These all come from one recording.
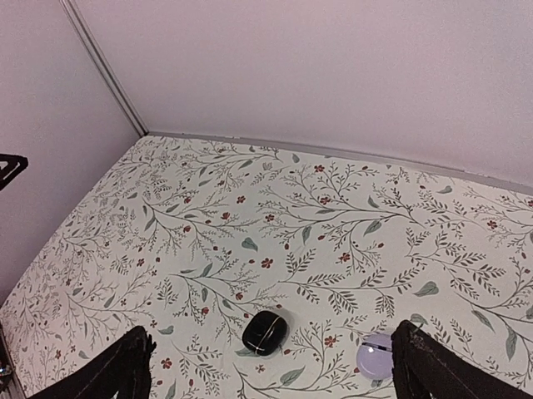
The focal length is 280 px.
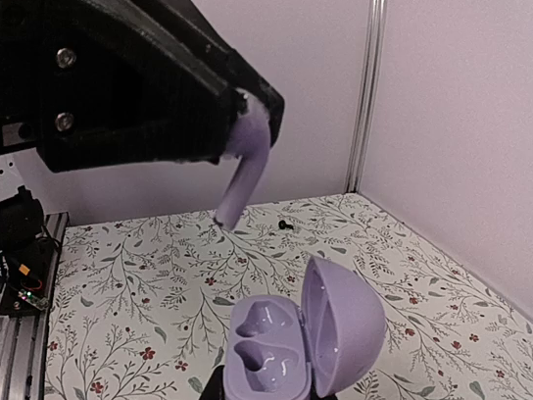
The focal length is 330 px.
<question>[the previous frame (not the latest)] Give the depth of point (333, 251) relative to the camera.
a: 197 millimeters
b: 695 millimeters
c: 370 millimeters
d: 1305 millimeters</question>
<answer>c: 370 millimeters</answer>
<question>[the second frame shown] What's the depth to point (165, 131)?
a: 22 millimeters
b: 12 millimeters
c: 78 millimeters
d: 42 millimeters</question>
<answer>c: 78 millimeters</answer>
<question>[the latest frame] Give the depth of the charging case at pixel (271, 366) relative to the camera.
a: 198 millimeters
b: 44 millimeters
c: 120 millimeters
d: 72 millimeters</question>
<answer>d: 72 millimeters</answer>
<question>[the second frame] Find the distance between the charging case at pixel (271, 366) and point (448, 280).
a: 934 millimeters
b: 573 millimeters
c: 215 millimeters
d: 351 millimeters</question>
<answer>b: 573 millimeters</answer>
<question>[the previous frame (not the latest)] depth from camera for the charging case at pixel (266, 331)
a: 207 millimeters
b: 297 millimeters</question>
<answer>b: 297 millimeters</answer>
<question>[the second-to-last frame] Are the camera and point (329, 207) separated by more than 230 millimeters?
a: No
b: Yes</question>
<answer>b: Yes</answer>
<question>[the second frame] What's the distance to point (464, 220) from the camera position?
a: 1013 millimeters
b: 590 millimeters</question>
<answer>b: 590 millimeters</answer>
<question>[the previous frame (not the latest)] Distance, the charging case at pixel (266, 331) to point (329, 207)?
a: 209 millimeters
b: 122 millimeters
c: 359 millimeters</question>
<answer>a: 209 millimeters</answer>
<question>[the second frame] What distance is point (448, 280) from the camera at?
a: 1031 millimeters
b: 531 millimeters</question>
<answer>b: 531 millimeters</answer>
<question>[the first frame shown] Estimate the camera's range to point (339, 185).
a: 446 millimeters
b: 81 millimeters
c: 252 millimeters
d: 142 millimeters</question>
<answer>a: 446 millimeters</answer>
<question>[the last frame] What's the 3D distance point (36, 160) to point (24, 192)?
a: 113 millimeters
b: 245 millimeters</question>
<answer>b: 245 millimeters</answer>
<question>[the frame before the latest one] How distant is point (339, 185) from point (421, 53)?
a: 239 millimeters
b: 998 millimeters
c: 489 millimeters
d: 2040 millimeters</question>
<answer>a: 239 millimeters</answer>
